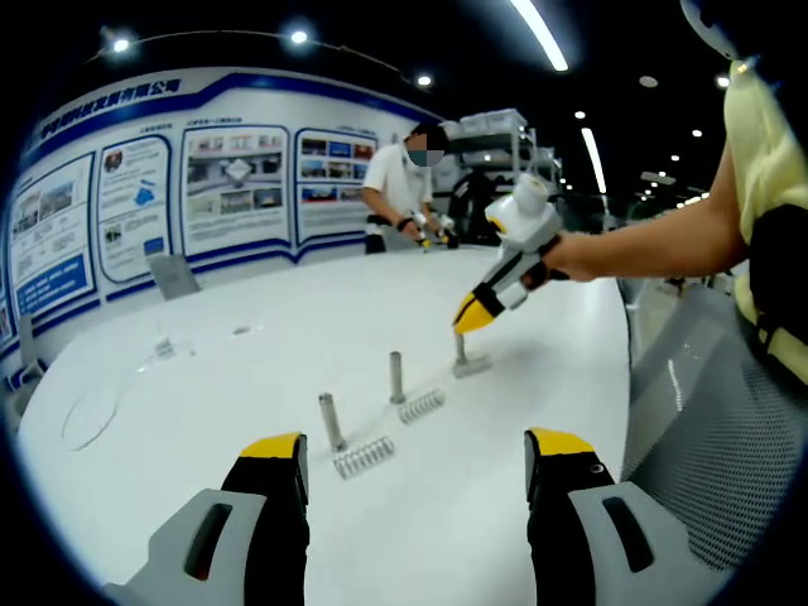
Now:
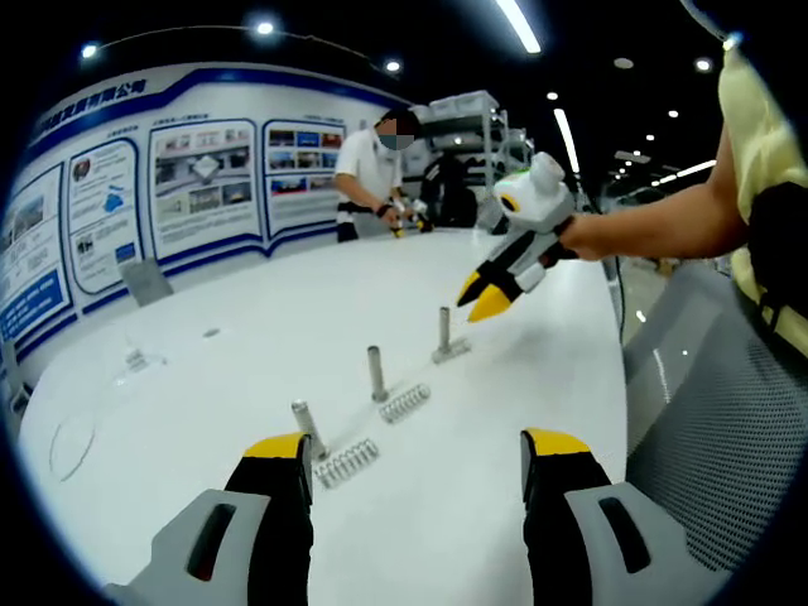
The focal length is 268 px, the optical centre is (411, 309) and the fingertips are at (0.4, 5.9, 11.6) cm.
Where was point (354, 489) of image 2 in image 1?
[368, 484]
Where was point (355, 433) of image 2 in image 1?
[373, 430]
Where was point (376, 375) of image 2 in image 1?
[396, 379]
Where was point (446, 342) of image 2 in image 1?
[462, 354]
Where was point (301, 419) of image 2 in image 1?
[325, 410]
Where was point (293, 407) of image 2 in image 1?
[320, 398]
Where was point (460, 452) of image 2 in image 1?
[468, 453]
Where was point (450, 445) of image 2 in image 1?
[459, 446]
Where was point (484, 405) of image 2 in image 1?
[495, 412]
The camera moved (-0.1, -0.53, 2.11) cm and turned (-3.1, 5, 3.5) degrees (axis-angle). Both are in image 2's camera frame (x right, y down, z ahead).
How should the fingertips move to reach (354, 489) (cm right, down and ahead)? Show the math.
Match in image 1: (368, 484)
Lens distortion: too large to triangulate
Depth by eye ≈ 15.7 cm
Right of the camera ≈ -4.1 cm
Down from the camera ≈ 12.9 cm
Offset = (right, down, depth) - fingertips = (-4.1, 12.9, 15.7) - (0.4, 5.9, 11.6) = (-4.5, 7.0, 4.1) cm
Would closing now pinch that exact spot? no
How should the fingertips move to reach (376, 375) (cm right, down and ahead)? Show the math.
Match in image 1: (396, 379)
Lens distortion: too large to triangulate
Depth by eye ≈ 23.8 cm
Right of the camera = (x - centre x) * depth / focal length = (376 - 411) * 23.8 / 268 = -3.1 cm
Down from the camera = (y - centre y) * depth / focal length = (375 - 309) * 23.8 / 268 = 5.9 cm
Offset = (right, down, depth) - fingertips = (-3.1, 5.9, 23.8) - (0.4, 5.9, 11.6) = (-3.5, 0.0, 12.2) cm
Would closing now pinch that exact spot? no
